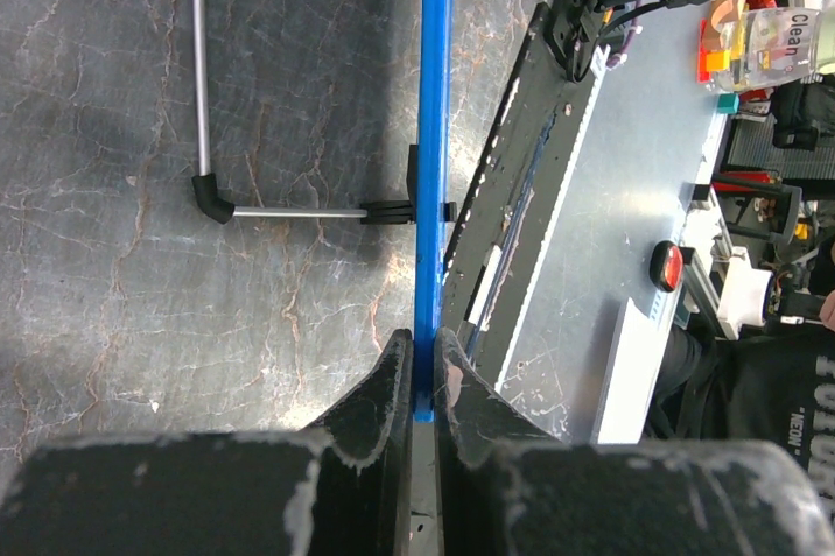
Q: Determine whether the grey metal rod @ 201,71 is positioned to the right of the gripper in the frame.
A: no
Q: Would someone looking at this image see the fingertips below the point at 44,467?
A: no
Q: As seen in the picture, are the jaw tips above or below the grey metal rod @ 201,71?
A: below
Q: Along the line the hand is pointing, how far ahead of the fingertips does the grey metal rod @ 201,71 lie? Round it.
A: 14 cm
